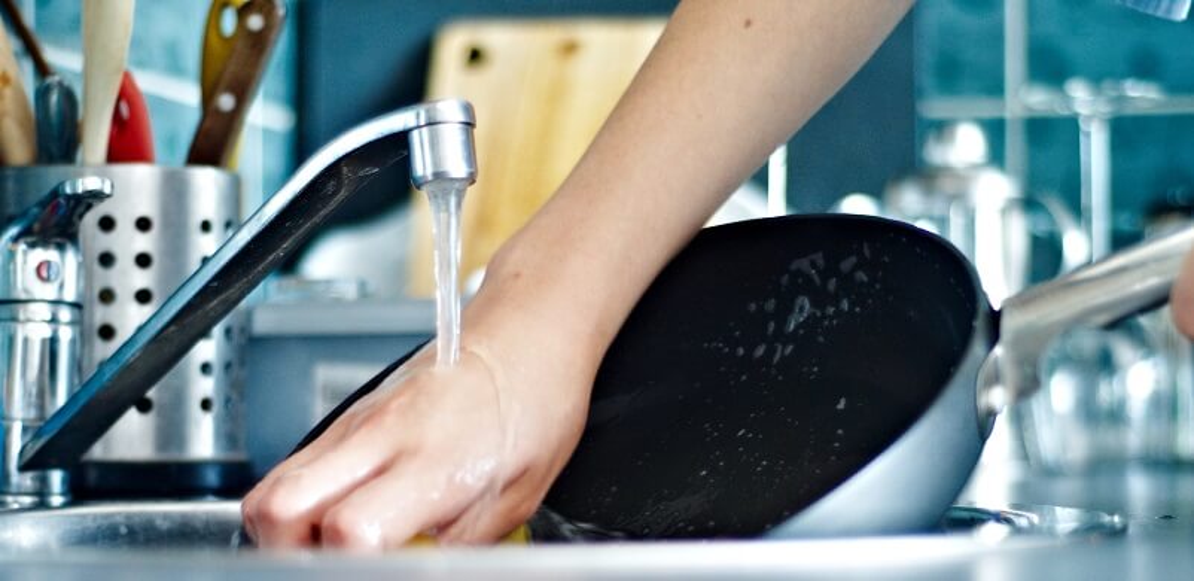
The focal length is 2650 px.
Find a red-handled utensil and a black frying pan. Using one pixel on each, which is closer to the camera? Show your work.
Red-handled utensil: at (130, 125), depth ≈ 134.0 cm
Black frying pan: at (816, 383), depth ≈ 105.1 cm
Comparison: 105.1 < 134.0
Answer: black frying pan
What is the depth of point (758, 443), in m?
1.037
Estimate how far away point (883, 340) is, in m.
1.045
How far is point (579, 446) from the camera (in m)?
1.074
